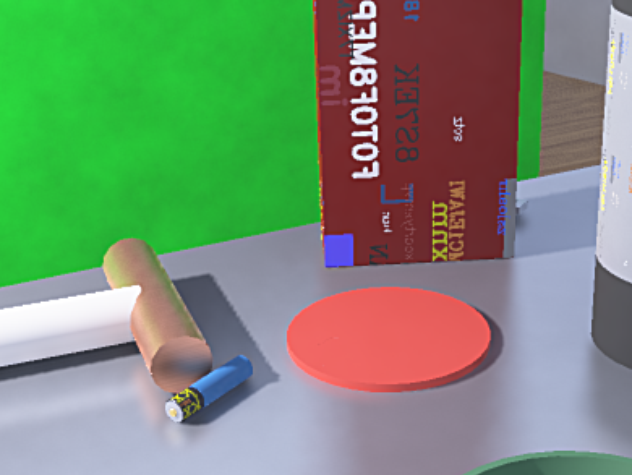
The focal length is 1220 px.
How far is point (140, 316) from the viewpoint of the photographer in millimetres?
532

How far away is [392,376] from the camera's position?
513mm

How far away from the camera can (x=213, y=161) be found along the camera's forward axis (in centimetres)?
104.0

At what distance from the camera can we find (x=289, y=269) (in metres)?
0.622

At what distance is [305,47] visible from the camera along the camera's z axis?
1037mm

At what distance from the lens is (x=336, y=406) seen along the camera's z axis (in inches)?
19.72

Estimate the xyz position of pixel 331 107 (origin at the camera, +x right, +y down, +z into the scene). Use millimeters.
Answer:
(7, -63, 588)

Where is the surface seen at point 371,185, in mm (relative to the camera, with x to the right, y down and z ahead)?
(28, -26, 605)

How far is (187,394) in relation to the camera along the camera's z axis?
493 mm

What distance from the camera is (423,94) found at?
1.928 ft

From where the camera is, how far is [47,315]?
0.534 m

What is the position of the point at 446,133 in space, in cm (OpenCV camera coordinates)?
(6.4, -5.1, 59.6)
